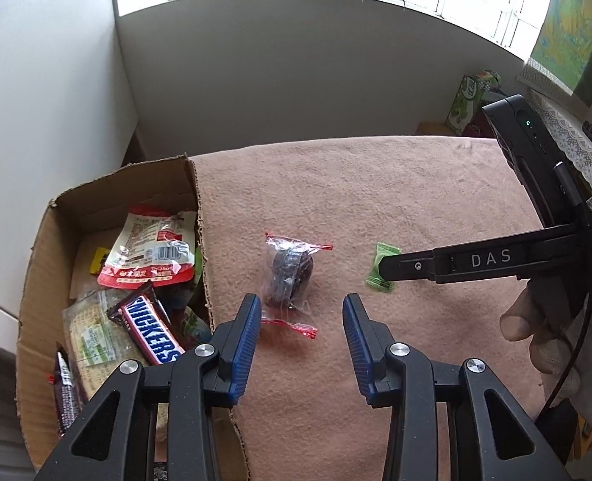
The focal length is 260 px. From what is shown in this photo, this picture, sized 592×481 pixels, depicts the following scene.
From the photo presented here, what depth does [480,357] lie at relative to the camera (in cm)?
17.2

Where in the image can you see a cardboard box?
(190, 190)

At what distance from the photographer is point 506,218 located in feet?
0.887

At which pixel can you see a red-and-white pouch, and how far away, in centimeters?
(150,250), 18.1 centimeters

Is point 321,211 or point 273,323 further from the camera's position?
point 321,211

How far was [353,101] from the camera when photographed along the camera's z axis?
2.396 ft

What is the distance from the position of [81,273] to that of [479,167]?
1.774 ft

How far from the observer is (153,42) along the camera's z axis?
0.425 meters

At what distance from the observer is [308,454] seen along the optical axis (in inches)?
5.25

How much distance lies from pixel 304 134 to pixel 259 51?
0.323 metres

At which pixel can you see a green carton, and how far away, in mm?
(469,98), 707 mm

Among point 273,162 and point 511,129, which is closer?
point 511,129

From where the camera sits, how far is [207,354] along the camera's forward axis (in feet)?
0.253

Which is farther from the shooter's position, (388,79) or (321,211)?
(388,79)

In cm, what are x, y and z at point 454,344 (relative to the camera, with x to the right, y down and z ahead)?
(13.5, 9.0, 18.0)

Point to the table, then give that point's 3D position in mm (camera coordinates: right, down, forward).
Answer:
(391, 188), at (109, -58, 278)

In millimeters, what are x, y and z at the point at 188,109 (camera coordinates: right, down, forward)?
(-302, -362, 618)

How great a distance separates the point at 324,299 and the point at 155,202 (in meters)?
0.180

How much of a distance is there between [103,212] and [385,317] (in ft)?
0.922

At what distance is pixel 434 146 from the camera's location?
339 millimetres

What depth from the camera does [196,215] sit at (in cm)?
22.7
